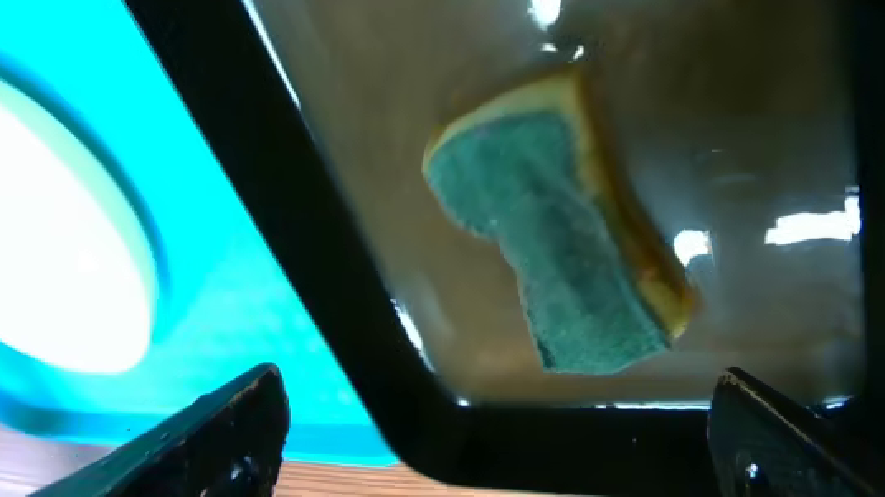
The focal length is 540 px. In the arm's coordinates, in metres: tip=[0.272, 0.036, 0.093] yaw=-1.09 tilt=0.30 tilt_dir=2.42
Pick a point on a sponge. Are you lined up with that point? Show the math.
Sponge: at (520, 174)
Spot straight below the gripper: (577, 167)
Error right in the picture ≈ -0.018 m
Error up in the picture ≈ -0.005 m
Picture right, in the arm's axes = (cos(yaw), sin(yaw)) = (cos(-1.09), sin(-1.09)) = (0.462, -0.887)
Picture up, in the arm's axes = (-sin(yaw), cos(yaw)) = (0.887, 0.462)
Move = error right · picture right + error up · picture up = -0.018 · (0.462, -0.887) + (-0.005) · (0.887, 0.462) = (-0.013, 0.014) m
New position = tip + move = (0.272, 0.036) + (-0.013, 0.014) = (0.259, 0.050) m
Length of the move = √((-0.013)² + 0.014²) = 0.019 m
Lined up (within 0.02 m)? 0.019 < 0.02, so yes
